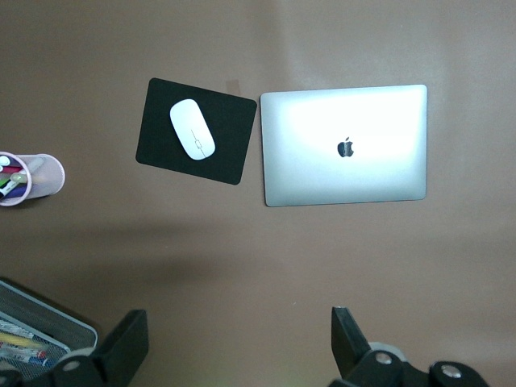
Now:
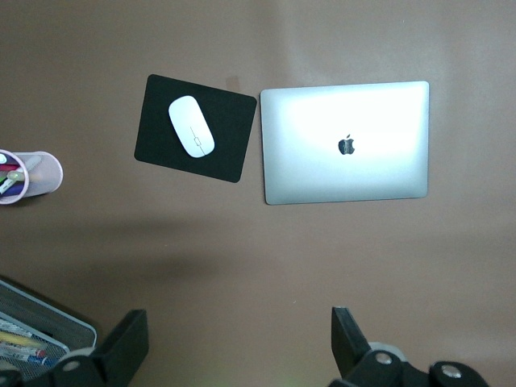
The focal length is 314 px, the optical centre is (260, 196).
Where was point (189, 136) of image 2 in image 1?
[190, 139]
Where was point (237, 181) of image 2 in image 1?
[237, 183]
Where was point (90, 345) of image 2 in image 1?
[91, 346]
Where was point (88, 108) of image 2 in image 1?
[90, 111]
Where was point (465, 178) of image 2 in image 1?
[463, 180]
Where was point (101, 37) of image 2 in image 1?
[104, 41]
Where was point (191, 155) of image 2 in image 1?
[192, 157]
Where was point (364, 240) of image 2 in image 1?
[363, 242]
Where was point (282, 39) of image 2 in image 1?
[282, 43]
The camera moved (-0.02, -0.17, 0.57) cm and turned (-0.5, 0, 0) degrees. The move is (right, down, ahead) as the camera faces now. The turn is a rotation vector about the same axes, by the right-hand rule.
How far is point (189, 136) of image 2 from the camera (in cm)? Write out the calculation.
Match in image 1: (190, 139)
Lens distortion: small
Corrected for the turn = (190, 139) rotated by (0.5, 0, 0) degrees = (190, 136)
Disparity in x = 190 - 189 = 1 px, too small to triangulate
Estimated depth ≈ 56.8 cm
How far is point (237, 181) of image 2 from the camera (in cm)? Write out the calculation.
Match in image 1: (237, 183)
Lens distortion: small
Corrected for the turn = (237, 183) rotated by (0.5, 0, 0) degrees = (237, 180)
Disparity in y = 180 - 181 = -1 px, too small to triangulate
Estimated depth ≈ 59.6 cm
